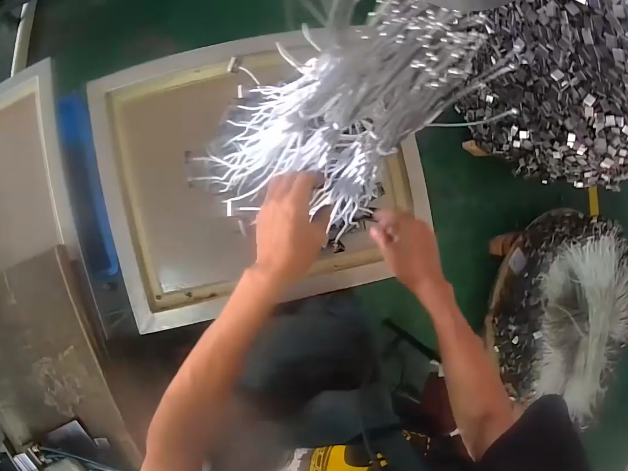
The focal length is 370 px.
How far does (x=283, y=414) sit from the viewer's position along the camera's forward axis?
0.334 meters

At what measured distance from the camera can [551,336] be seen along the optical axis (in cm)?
129.5

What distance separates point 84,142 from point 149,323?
0.402 meters

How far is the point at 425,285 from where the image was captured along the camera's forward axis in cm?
44.1

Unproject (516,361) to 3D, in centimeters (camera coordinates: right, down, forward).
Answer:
(86.0, 48.9, 128.2)

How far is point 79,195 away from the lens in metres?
0.641

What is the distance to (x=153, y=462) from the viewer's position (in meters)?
0.275

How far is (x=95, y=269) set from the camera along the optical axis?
0.666 meters

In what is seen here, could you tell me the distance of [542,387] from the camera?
1312 mm

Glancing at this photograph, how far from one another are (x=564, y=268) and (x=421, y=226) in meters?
1.337

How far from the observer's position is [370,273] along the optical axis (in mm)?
764

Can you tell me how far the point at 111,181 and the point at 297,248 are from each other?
0.470m

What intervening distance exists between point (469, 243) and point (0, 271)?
66.18 inches

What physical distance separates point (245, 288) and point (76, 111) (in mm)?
574

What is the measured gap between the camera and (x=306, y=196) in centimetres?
41.3

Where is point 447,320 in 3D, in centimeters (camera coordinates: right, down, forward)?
(17.1, 10.3, 42.8)

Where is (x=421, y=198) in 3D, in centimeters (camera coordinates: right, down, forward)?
(22.5, -8.0, 73.7)
